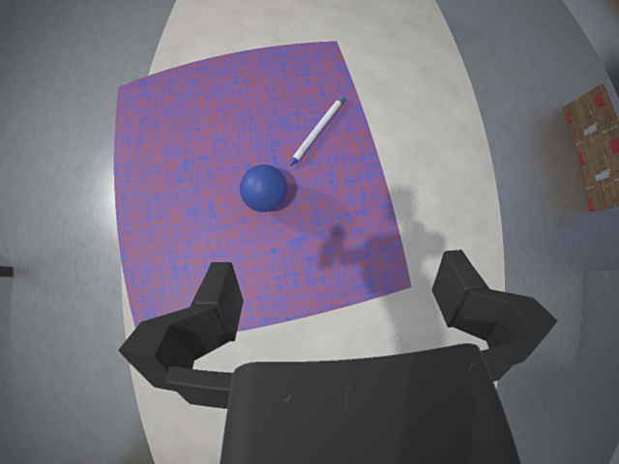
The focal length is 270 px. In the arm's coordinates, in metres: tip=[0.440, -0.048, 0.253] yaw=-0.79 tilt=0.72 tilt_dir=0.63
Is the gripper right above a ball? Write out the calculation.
Ball: at (263, 188)
Where the gripper would land if it went straight down: (300, 268)
Offset right in the picture: about -0.041 m
Offset up in the picture: about 0.088 m
Picture right, in the arm's axes = (cos(yaw), sin(yaw)) = (cos(-0.79), sin(-0.79)) = (0.704, -0.710)
Picture up, in the arm's axes = (-sin(yaw), cos(yaw)) = (0.710, 0.704)
Move = offset right * picture right + offset up * picture up = -0.041 * (0.704, -0.710) + 0.088 * (0.710, 0.704) = (0.034, 0.091) m
Goal = tip + move = (0.440, -0.048) + (0.034, 0.091) = (0.474, 0.043) m
Distance to move = sqrt(0.034^2 + 0.091^2) = 0.097 m
Lined up (within 0.02 m)? 0.097 >= 0.02, so no
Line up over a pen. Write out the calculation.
Pen: at (317, 130)
Where the gripper would land if it went straight down: (300, 268)
Offset right in the picture: about 0.030 m
Offset up in the picture: about 0.183 m
Picture right, in the arm's axes = (cos(yaw), sin(yaw)) = (cos(-0.79), sin(-0.79)) = (0.704, -0.710)
Picture up, in the arm's axes = (-sin(yaw), cos(yaw)) = (0.710, 0.704)
Move = offset right * picture right + offset up * picture up = 0.030 * (0.704, -0.710) + 0.183 * (0.710, 0.704) = (0.151, 0.108) m
Goal = tip + move = (0.440, -0.048) + (0.151, 0.108) = (0.591, 0.060) m
Distance to move = sqrt(0.151^2 + 0.108^2) = 0.186 m
Lined up already (within 0.02 m)? 0.186 >= 0.02, so no
